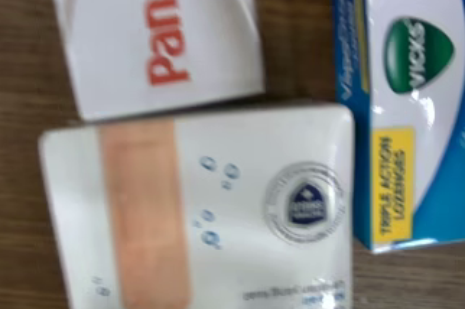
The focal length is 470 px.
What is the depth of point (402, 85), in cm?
12.7
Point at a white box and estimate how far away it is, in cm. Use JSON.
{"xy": [153, 5], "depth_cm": 12.4}
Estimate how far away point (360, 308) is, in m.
0.175
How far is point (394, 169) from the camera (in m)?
0.134
